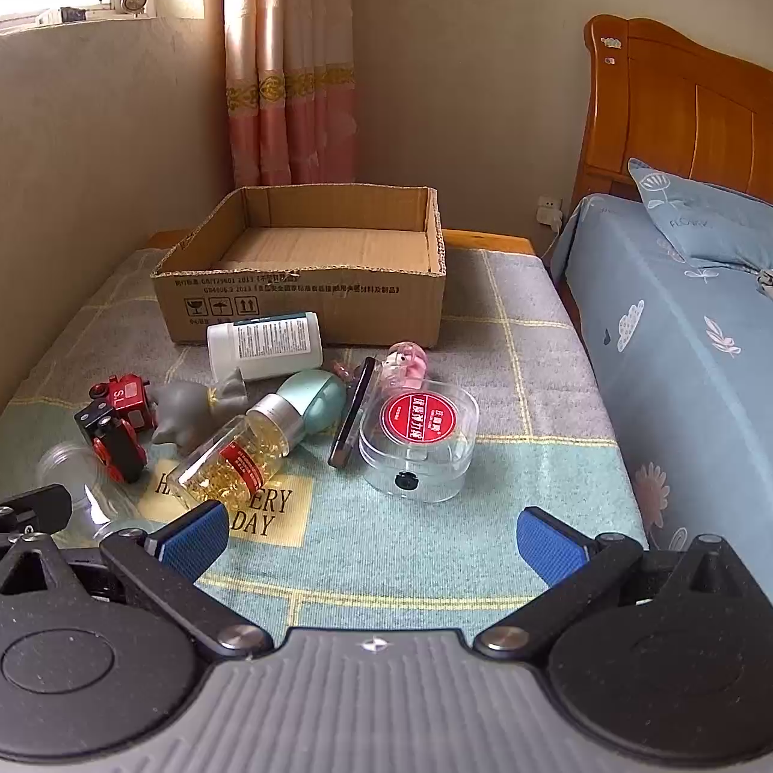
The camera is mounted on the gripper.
Can you tell whether the red label at pixel (424, 418) is broader than 1.4 inches?
(A) Yes
(B) No
(A)
Which one is more in the foreground, the cardboard box or the red label at pixel (424, 418)?
(A) the red label
(B) the cardboard box
(A)
Could you work out the distance between the cardboard box at pixel (357, 255) and the red label at pixel (424, 418)?
(A) 11.0 inches
(B) 5.2 inches
(A)
